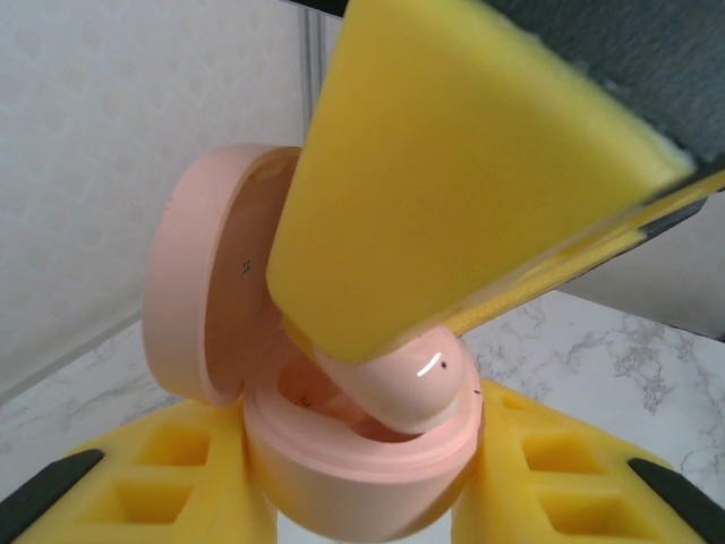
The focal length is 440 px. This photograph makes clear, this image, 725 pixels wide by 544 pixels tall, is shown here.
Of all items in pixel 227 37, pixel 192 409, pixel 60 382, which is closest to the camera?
pixel 192 409

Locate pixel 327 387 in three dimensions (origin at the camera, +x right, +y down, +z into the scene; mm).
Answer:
(-5, 19, 71)

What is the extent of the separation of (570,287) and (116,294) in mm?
691

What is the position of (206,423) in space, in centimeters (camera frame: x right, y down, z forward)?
(-2.3, 2.3, 6.7)

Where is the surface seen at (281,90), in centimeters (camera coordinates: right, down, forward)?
(-13.4, -30.7, 74.7)

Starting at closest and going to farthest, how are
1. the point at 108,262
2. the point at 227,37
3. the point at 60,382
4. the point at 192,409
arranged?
the point at 192,409, the point at 60,382, the point at 108,262, the point at 227,37

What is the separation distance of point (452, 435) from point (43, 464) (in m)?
0.502

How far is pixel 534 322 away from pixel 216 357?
604mm

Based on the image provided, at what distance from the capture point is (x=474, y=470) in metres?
0.064

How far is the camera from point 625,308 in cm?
69.6

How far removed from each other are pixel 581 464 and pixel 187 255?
0.061 m

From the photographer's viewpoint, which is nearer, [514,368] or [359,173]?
[359,173]

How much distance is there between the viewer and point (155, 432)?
0.213 ft

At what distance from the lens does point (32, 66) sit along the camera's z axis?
429 millimetres

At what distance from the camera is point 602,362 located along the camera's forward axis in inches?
21.50

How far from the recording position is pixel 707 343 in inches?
22.76

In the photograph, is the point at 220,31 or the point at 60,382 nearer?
the point at 60,382

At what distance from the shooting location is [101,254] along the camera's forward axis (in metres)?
0.559

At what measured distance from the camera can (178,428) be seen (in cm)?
6.6

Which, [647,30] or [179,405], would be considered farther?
[179,405]

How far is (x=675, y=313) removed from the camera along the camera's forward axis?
661mm

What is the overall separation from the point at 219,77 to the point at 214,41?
0.154 feet

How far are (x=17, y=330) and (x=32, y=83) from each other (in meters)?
0.271
